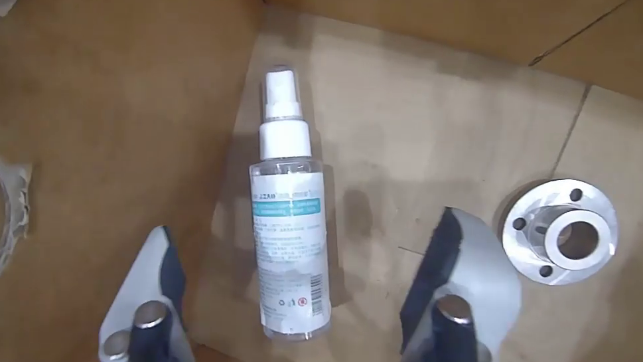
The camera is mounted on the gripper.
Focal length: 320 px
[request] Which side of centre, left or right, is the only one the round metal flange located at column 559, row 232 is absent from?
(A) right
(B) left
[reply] (B)
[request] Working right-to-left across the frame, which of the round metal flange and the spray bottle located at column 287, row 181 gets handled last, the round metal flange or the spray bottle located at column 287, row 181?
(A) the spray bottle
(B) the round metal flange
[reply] (A)
